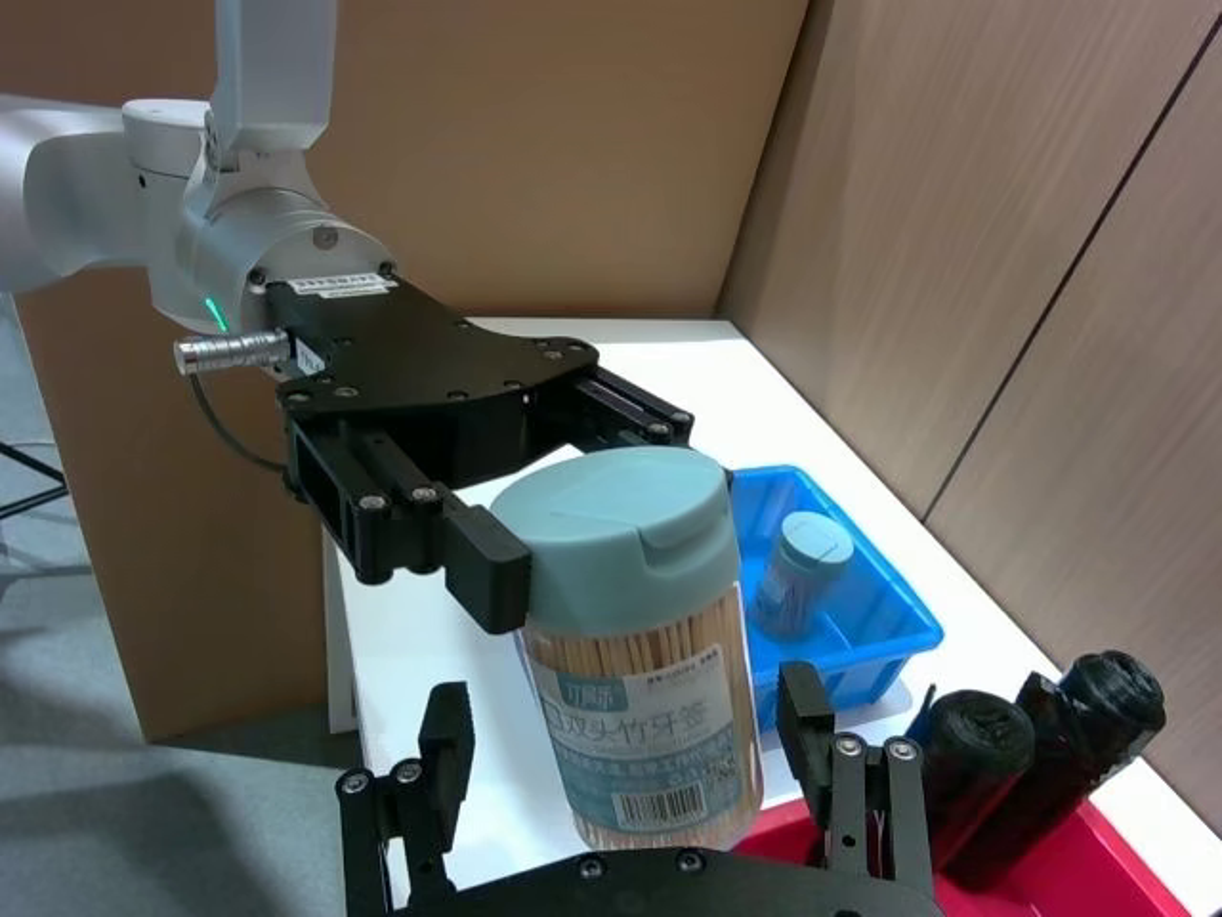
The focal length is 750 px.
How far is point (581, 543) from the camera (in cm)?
13.4
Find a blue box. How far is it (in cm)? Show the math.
Location: (871, 621)
Edge pixels: (827, 497), (853, 706)
Span in pixels = √((853 - 827)² + (706 - 497)²) = 211 px
Physical span ≈ 14.8 cm
Depth = focal length · physical span / span in pixels = 750 · 14.8 / 211 = 52.6 cm
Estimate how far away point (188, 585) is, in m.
0.859
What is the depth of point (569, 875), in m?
0.114
